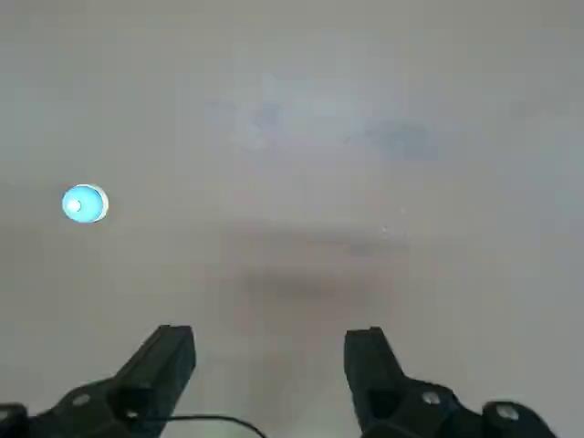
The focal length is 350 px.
Is point column 96, row 371 nearer the camera than the blue bell at column 84, row 204 is?
A. No
B. Yes

A. No

Distance of the table at column 365, row 136 from the lens?
A. 55.9 centimeters
B. 86.6 centimeters

A. 55.9 centimeters

If I'm looking through this camera, how far away is point column 506, row 130?
A. 28.8 centimeters
B. 55.5 centimeters

B. 55.5 centimeters

Estimate the camera's range to point column 283, row 255.
A. 22.2 centimeters
B. 59.5 centimeters
C. 36.4 centimeters

B. 59.5 centimeters

How far does point column 130, row 312 lie from the point of view of this shot?
A. 61.6 centimeters
B. 256.7 centimeters
C. 125.8 centimeters

A. 61.6 centimeters

More than 80 centimeters between the camera and point column 354, row 305?
A. No
B. Yes

A. No

